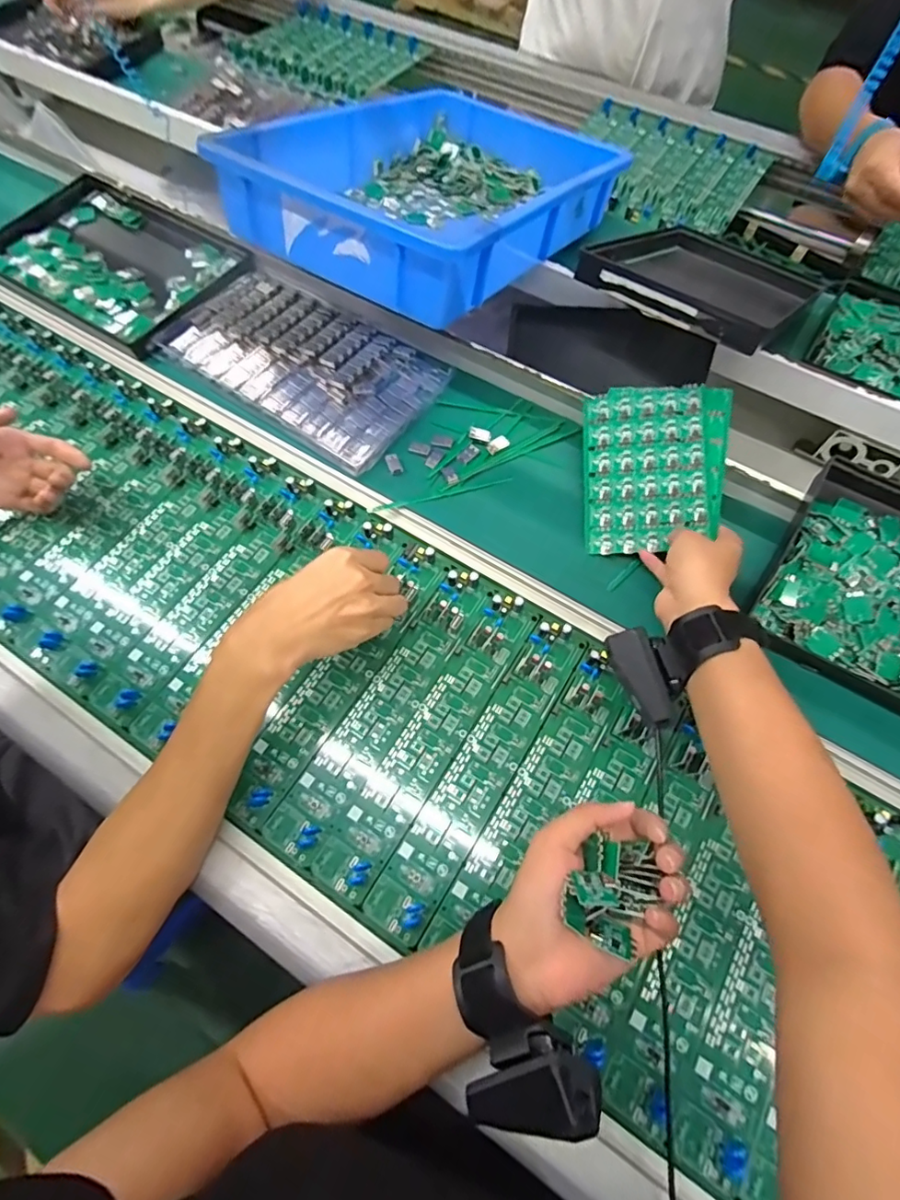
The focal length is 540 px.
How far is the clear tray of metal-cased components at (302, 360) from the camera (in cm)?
59.7
